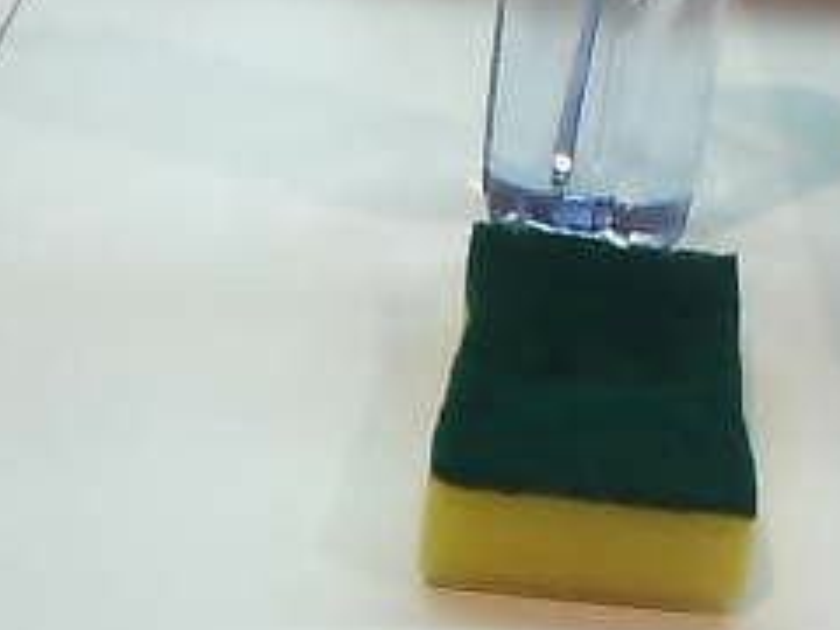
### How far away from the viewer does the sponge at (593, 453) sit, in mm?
341 millimeters.

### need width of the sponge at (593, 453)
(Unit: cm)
6.7 centimeters.

